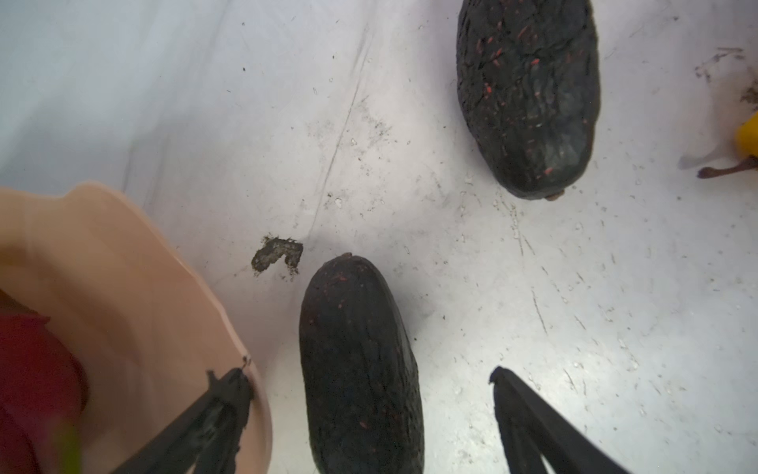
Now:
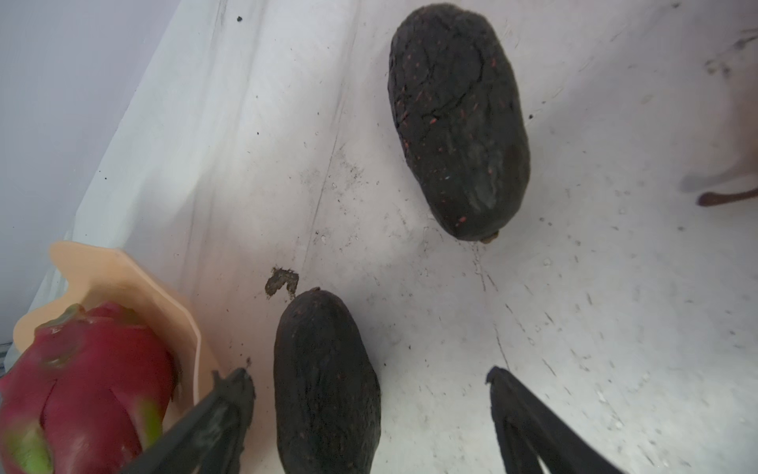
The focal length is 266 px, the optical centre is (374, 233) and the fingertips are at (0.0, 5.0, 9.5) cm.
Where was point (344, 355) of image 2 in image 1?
[396, 327]
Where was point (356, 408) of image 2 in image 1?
[414, 385]
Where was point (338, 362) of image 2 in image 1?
[394, 334]
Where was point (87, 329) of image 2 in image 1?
out of view
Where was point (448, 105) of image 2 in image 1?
[554, 47]
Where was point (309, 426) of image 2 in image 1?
[372, 410]
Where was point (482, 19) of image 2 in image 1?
out of view
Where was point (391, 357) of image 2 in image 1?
[423, 330]
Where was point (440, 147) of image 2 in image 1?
[537, 91]
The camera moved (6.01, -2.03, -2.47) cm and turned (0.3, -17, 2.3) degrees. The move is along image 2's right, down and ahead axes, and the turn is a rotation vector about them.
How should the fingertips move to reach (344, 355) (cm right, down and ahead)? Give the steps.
In image 1: (396, 327)
Lens distortion: small
Corrected for the turn = (396, 327) rotated by (-0.3, 17, -2.3) degrees = (484, 333)
Disparity in x = 484 - 344 = 140 px
Pixels from centre = 484 - 374 = 110 px
Depth = (focal length * move right - pixels from centre * move ahead) / disparity = (266 * 6.01 - 110 * (-2.47)) / 140 = (1598.66 - (-271.7)) / 140 = 1870.36 / 140 = 13.4 cm
Right of the camera ≈ -1.5 cm
Down from the camera ≈ 5.7 cm
Offset = (right, down, depth) - fingertips = (-1.5, 5.7, 13.4) - (0.0, 5.0, 9.5) = (-1.5, 0.7, 3.9) cm
Between the fingers? no
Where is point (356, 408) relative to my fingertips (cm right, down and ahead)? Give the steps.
In image 1: (414, 385)
Lens distortion: small
Corrected for the turn = (414, 385) rotated by (-0.3, 17, -2.3) degrees = (509, 399)
Disparity in x = 509 - 356 = 153 px
Pixels from centre = 509 - 374 = 135 px
Depth = (focal length * move right - pixels from centre * move ahead) / disparity = (266 * 6.01 - 135 * (-2.47)) / 153 = (1598.66 - (-333.45)) / 153 = 1932.11 / 153 = 12.6 cm
Right of the camera ≈ -0.9 cm
Down from the camera ≈ 7.7 cm
Offset = (right, down, depth) - fingertips = (-0.9, 7.7, 12.6) - (0.0, 5.0, 9.5) = (-0.9, 2.7, 3.1) cm
Between the fingers? no
